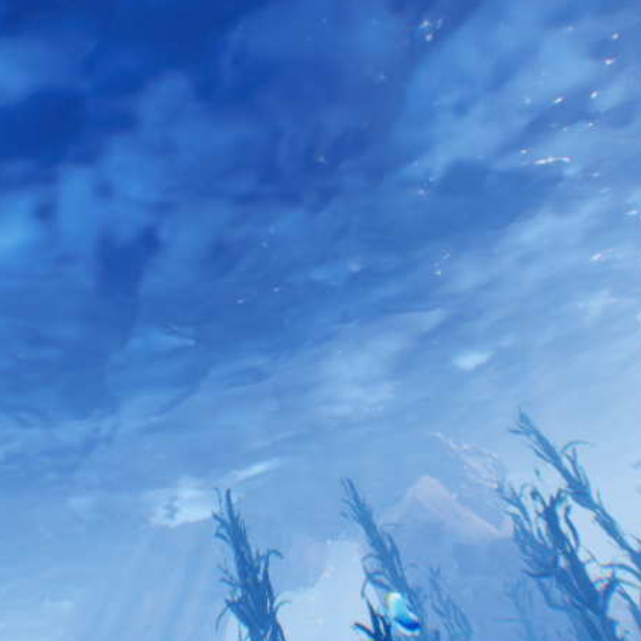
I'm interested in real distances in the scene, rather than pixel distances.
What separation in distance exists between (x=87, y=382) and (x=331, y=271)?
7.00 metres

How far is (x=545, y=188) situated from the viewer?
11.8 metres

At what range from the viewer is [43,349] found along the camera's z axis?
398 inches

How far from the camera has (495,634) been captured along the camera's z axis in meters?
15.8

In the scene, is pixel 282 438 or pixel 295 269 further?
pixel 282 438

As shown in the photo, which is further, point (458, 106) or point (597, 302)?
point (597, 302)

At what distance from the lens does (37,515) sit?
54.4ft

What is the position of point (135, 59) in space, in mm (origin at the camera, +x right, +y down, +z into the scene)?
(-2729, -3847, 6247)

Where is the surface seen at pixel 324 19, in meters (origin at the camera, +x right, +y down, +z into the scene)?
(0.04, -4.64, 6.81)

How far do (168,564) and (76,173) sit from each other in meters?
21.4

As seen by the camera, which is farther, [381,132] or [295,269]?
[295,269]

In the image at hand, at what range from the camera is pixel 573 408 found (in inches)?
1080

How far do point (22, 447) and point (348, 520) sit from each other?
14052 millimetres

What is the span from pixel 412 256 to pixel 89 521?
1679 cm

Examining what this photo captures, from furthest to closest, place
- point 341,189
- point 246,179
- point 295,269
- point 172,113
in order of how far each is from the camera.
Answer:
1. point 295,269
2. point 341,189
3. point 246,179
4. point 172,113

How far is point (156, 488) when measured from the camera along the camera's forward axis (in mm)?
18080

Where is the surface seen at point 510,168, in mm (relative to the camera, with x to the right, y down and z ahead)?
(4253, -3506, 10802)

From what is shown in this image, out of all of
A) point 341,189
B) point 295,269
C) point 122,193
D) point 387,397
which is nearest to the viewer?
point 122,193

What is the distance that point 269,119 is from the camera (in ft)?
25.4

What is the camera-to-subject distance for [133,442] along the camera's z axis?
48.4 feet

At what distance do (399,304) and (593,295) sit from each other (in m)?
8.09

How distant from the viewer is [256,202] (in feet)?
29.6

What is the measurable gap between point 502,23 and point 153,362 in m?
10.5
